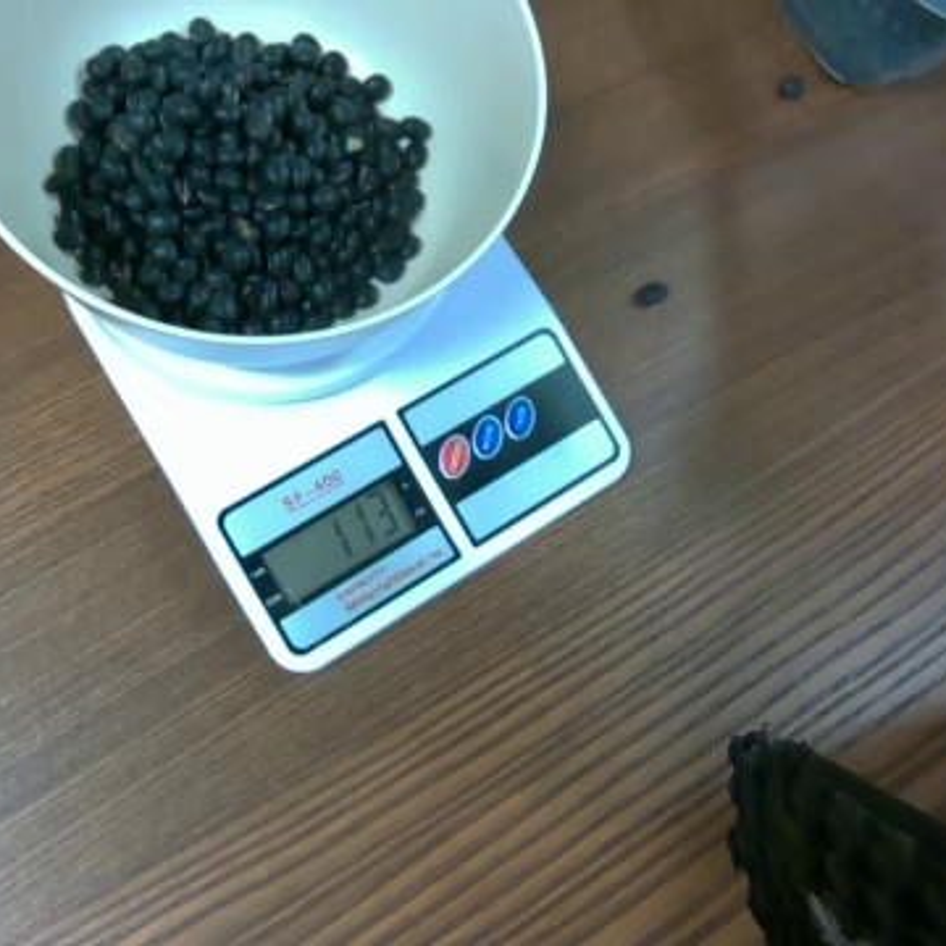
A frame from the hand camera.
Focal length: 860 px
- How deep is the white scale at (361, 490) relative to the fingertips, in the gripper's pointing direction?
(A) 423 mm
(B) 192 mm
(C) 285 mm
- (B)
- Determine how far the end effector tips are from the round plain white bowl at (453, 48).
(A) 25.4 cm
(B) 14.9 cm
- (A)
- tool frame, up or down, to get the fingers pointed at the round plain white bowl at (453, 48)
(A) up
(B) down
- (A)
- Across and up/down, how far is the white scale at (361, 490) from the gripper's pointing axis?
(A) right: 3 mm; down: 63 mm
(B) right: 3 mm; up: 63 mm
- (A)
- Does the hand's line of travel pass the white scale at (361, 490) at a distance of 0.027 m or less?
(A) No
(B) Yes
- (A)
